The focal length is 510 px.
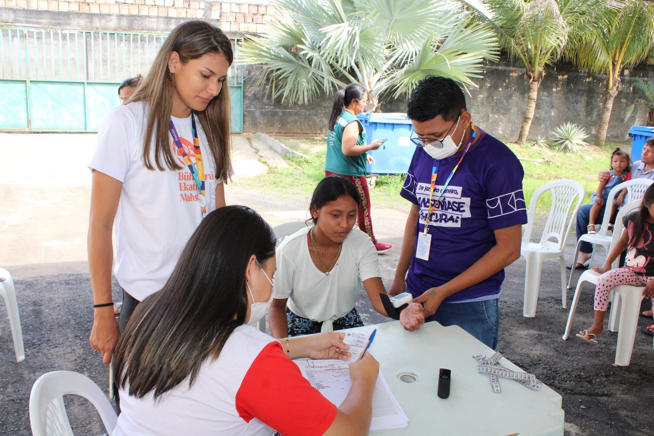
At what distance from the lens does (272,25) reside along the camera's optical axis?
915cm

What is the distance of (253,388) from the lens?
1139 millimetres

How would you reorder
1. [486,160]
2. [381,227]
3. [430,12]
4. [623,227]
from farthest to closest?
[430,12]
[381,227]
[623,227]
[486,160]

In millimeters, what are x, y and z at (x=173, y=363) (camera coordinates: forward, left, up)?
(1164, 352, -336)

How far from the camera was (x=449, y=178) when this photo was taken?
81.5 inches

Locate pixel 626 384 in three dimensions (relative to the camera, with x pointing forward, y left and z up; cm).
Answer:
(319, -189, -105)

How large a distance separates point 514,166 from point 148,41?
10794 mm

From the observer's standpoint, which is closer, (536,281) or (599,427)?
(599,427)

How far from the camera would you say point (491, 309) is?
2137 millimetres

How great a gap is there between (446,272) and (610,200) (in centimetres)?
367

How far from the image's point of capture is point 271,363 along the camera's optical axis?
1160mm

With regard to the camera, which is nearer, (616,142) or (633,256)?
(633,256)

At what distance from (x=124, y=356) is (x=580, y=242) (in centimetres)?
498

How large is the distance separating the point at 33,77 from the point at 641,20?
549 inches

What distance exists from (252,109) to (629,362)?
9.45 metres

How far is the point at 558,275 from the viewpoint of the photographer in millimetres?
5371

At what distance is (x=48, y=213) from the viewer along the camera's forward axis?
21.3ft

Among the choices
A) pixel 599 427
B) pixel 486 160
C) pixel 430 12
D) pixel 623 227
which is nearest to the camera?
pixel 486 160

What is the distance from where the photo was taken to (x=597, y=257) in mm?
6070

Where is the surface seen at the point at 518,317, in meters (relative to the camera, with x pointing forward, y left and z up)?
(4.20, -1.59, -0.83)

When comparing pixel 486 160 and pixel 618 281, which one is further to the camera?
pixel 618 281

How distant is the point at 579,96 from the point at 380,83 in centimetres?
826

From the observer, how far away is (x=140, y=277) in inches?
67.3
